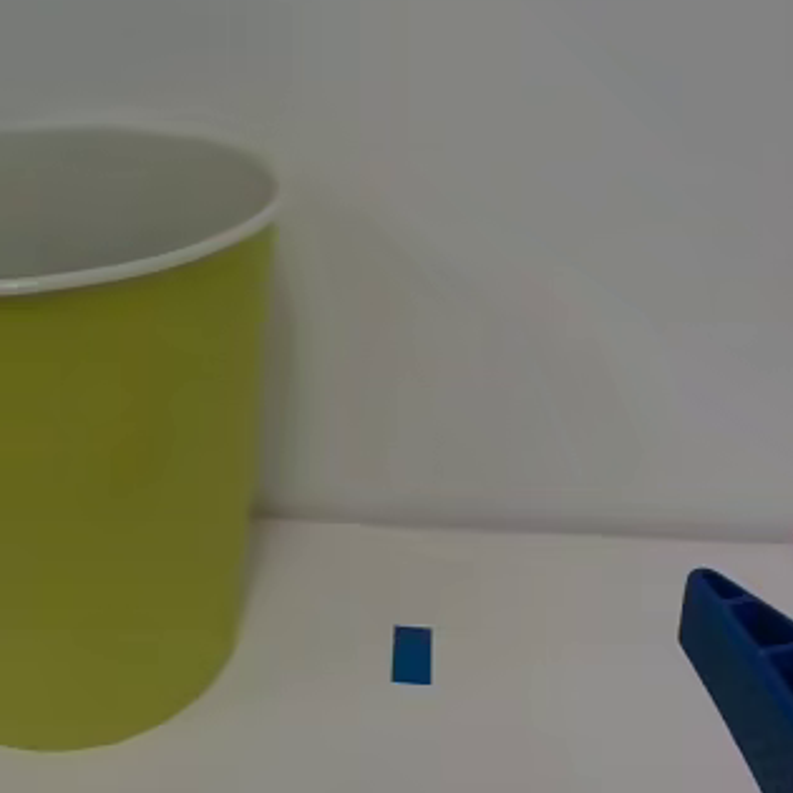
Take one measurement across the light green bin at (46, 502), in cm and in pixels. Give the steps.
Actual size ~ 27.8 cm
Edges: (7, 132), (7, 743)
Size in pixels = 743 - 132 = 611 px
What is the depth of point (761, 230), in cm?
48.8
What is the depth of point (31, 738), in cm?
42.2
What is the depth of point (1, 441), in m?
0.338
